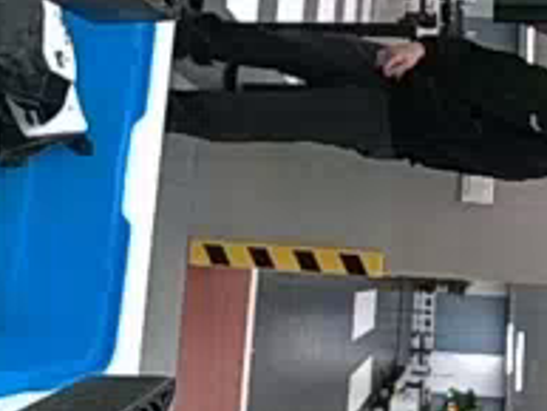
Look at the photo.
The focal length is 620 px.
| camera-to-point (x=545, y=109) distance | 1.73 m. |
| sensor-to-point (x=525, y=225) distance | 2.23 m. |
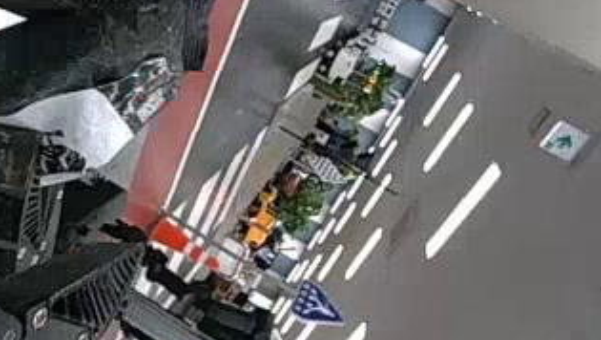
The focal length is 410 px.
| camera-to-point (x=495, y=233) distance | 3.60 m. |
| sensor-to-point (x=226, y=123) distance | 4.56 m. |
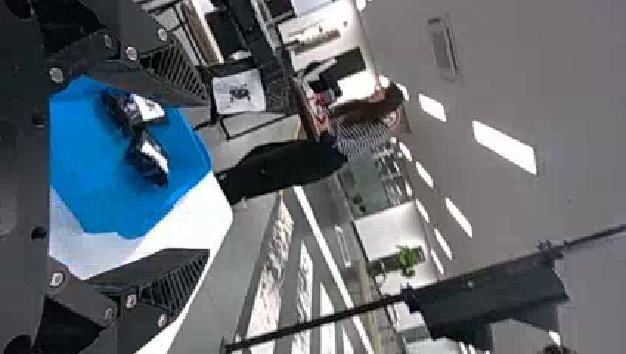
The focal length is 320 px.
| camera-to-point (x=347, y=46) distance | 7.14 m. |
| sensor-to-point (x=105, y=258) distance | 0.44 m. |
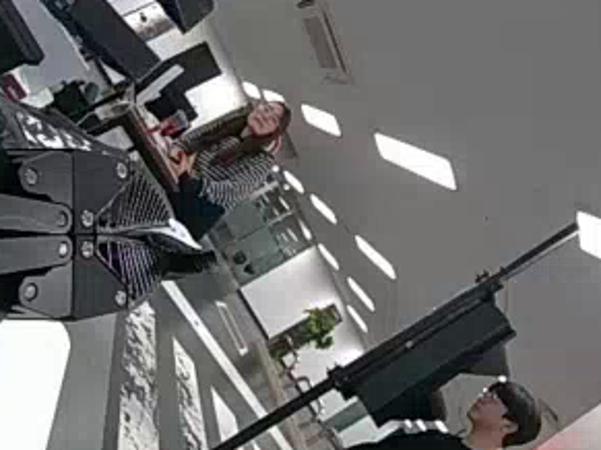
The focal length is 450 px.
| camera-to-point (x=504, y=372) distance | 1.94 m. |
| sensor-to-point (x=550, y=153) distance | 2.39 m. |
